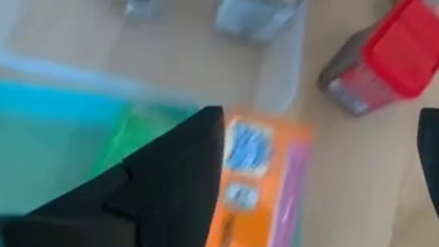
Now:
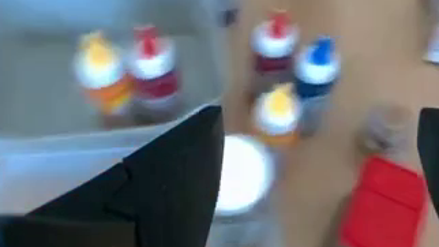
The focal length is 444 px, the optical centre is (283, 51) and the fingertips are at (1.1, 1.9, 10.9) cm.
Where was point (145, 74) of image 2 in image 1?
out of view
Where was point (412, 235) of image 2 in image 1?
[427, 76]
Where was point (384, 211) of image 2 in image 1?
[408, 45]
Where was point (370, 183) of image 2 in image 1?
[404, 17]
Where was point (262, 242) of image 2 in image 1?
[274, 41]
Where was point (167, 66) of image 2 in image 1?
out of view
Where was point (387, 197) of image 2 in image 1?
[416, 34]
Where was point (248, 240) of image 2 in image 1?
[265, 33]
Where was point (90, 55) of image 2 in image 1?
out of view
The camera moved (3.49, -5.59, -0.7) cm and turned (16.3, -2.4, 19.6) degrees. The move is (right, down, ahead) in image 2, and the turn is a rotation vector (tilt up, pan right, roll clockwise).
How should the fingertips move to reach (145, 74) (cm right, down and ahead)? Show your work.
Match in image 1: out of view, so can't triangulate
Depth by eye ≈ 31.3 cm
Right of the camera = (x - centre x) · depth / focal length = (145 - 283) · 31.3 / 444 = -9.7 cm
Down from the camera = (y - centre y) · depth / focal length = (74 - 51) · 31.3 / 444 = 1.6 cm
Offset = (right, down, depth) - fingertips = (-9.7, 1.6, 31.3) - (1.1, 1.9, 10.9) = (-10.8, -0.3, 20.4) cm
Would closing now pinch that exact spot? no
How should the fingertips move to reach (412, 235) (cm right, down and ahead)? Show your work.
Match in image 1: (427, 76)
Lens distortion: small
Without the rotation = (427, 76) rotated by (-16.3, 2.4, -19.6) degrees = (476, 149)
Shift in y = 149 - 235 = -86 px
Pixels from centre = 149 - 51 = 98 px
Depth = (focal length · move down - pixels from centre · move ahead) / shift = (444 · (-5.59) - 98 · (-0.7)) / (-86) = (-2481.96 - (-68.6)) / (-86) = -2413.36 / (-86) = 28.1 cm
Right of the camera = (x - centre x) · depth / focal length = (412 - 283) · 28.1 / 444 = 8.2 cm
Down from the camera = (y - centre y) · depth / focal length = (235 - 51) · 28.1 / 444 = 11.6 cm
Offset = (right, down, depth) - fingertips = (8.2, 11.6, 28.1) - (1.1, 1.9, 10.9) = (7.1, 9.7, 17.2) cm
Would closing now pinch that exact spot? no
